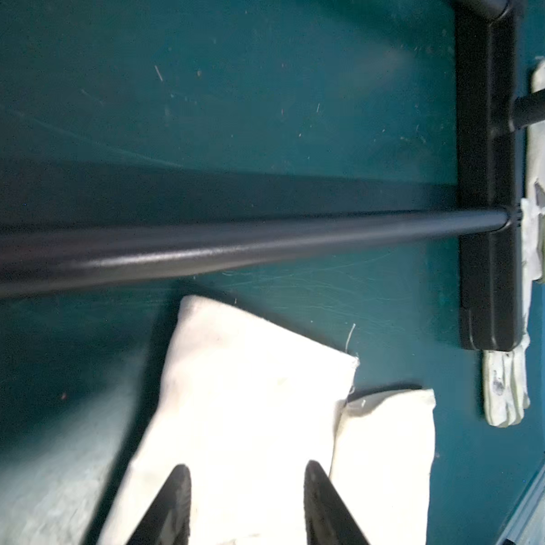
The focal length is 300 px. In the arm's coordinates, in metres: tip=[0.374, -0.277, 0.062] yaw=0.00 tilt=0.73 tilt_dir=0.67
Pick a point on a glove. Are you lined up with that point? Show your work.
Glove: pixel (240, 378)
Where the gripper would land if lowered vertically: (183, 414)
Gap right in the picture: about 0.030 m
Gap up in the picture: about 0.010 m
Picture right, in the arm's axes = (cos(yaw), sin(yaw)) = (cos(0.00), sin(0.00)) = (1.000, 0.000)
Picture up, in the arm's axes = (-sin(yaw), cos(yaw)) = (0.000, 1.000)
Move = gap right * picture right + gap up * picture up = 0.030 * (1.000, 0.000) + 0.010 * (0.000, 1.000) = (0.030, 0.010) m
Target = tip + move = (0.374, -0.277) + (0.030, 0.010) = (0.404, -0.267) m
Length of the move = sqrt(0.030^2 + 0.010^2) = 0.032 m
Lined up (within 0.02 m)? 0.032 >= 0.02, so no
